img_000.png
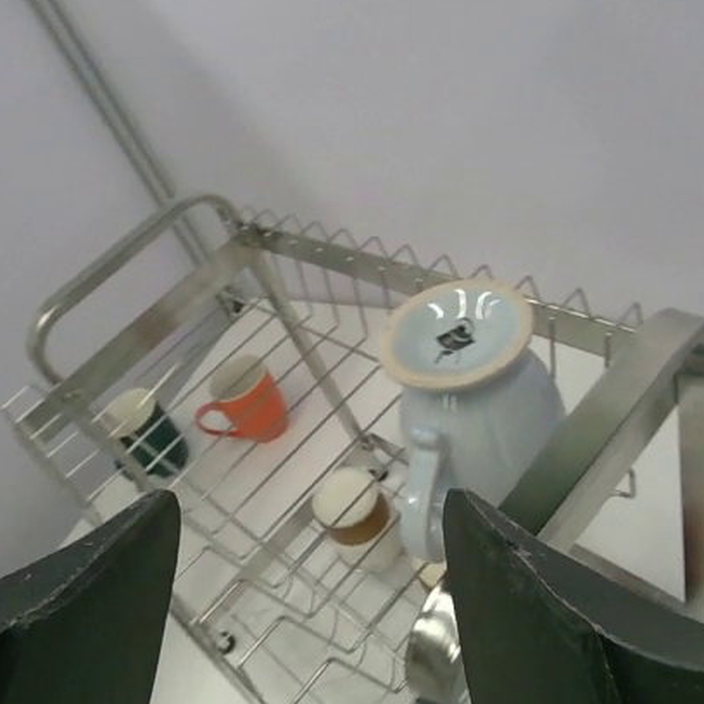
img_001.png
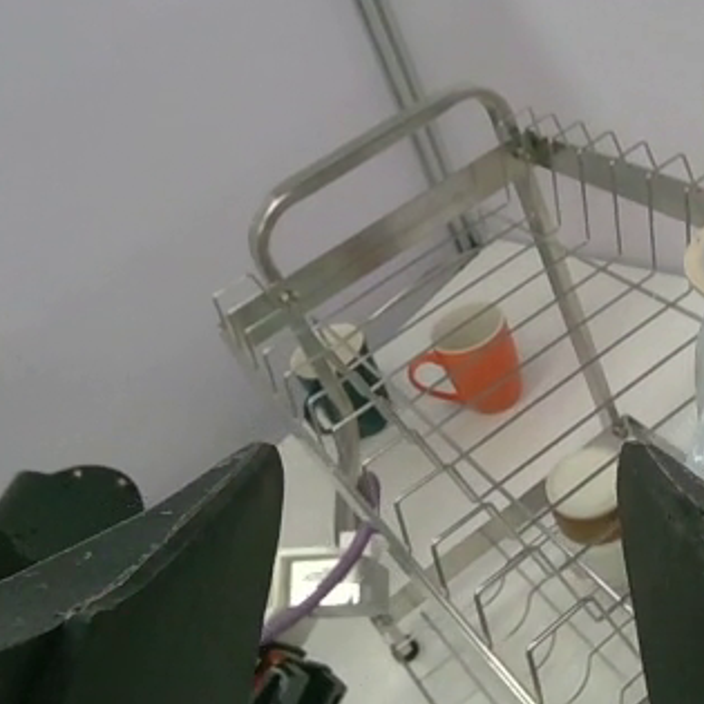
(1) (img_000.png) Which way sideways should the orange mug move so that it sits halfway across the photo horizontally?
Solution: right
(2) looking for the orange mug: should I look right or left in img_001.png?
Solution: right
